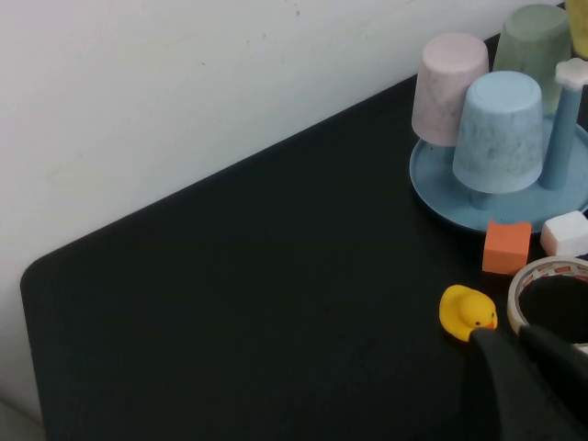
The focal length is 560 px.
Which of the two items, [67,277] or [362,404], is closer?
[362,404]

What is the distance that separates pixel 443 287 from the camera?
512 mm

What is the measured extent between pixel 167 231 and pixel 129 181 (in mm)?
71

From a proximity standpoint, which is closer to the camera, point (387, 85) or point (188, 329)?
point (188, 329)

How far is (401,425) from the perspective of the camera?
1.428 feet

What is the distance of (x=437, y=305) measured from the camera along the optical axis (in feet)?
1.641

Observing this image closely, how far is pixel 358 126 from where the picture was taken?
68.6 centimetres

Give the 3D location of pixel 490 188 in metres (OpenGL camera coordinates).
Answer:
(0.172, 0.033, -0.498)

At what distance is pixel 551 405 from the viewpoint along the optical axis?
8.3 cm

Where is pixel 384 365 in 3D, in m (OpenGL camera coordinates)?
(0.074, -0.117, -0.471)

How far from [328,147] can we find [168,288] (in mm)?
251

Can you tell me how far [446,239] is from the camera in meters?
0.548

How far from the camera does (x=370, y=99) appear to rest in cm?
71.4

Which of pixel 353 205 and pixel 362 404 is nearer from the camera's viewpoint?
pixel 362 404

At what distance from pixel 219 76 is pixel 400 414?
0.381 metres

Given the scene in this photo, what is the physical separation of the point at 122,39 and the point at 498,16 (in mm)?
488

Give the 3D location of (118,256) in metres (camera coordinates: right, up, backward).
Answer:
(-0.195, -0.034, -0.616)

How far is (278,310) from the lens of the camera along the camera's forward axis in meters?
0.528

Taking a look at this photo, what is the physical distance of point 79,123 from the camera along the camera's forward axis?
0.556 m

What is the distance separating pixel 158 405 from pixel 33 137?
282 mm

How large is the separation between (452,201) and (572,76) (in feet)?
0.532
